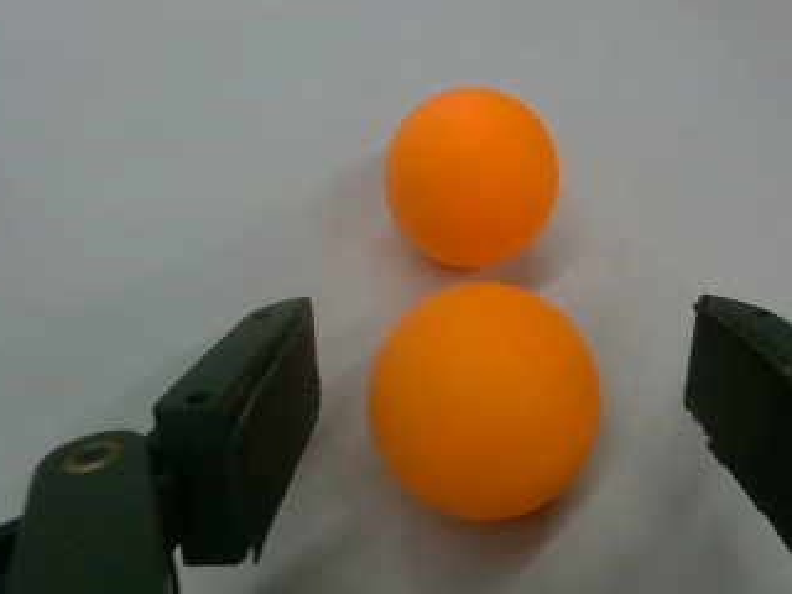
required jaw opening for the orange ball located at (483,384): 4 centimeters
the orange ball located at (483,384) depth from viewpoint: 8 centimeters
